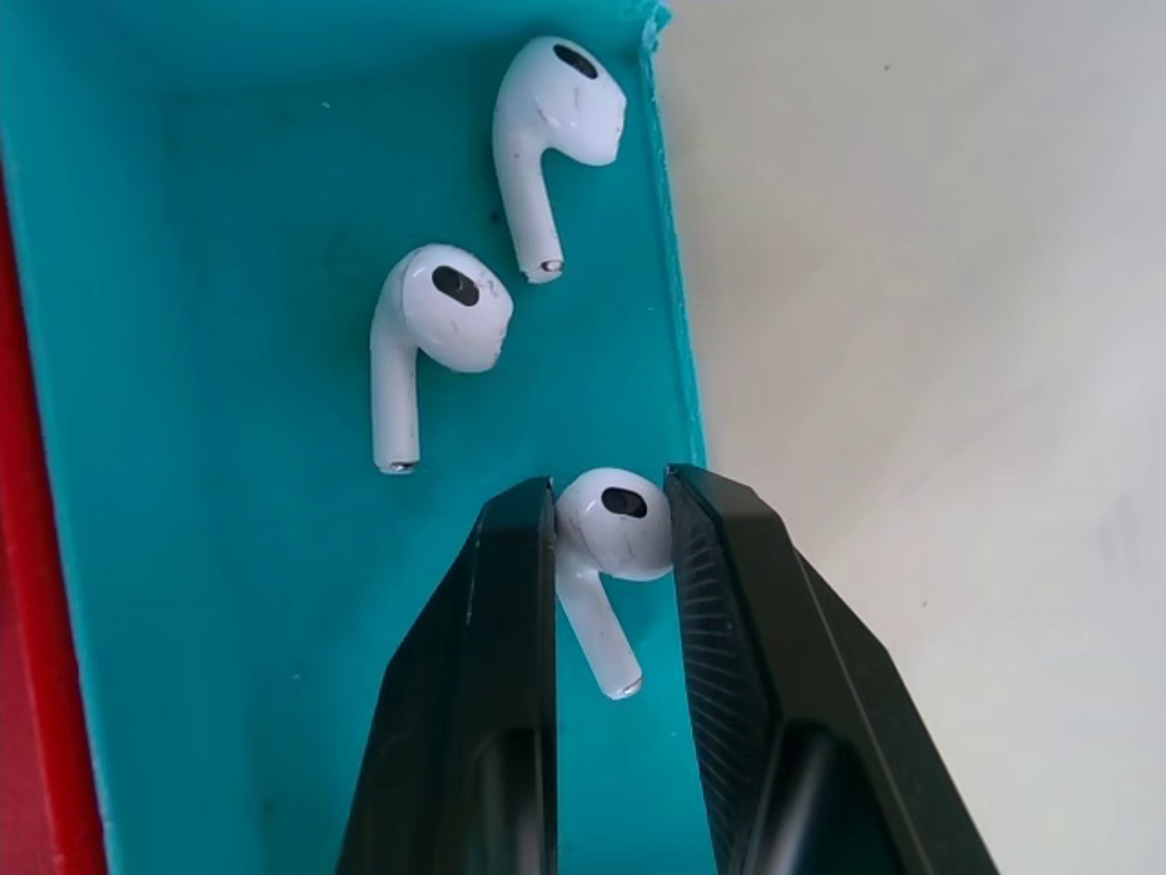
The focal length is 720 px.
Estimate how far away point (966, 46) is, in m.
0.12
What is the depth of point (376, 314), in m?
0.11
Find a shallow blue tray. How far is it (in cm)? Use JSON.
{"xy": [225, 164], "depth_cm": 11.9}
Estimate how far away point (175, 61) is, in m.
0.11
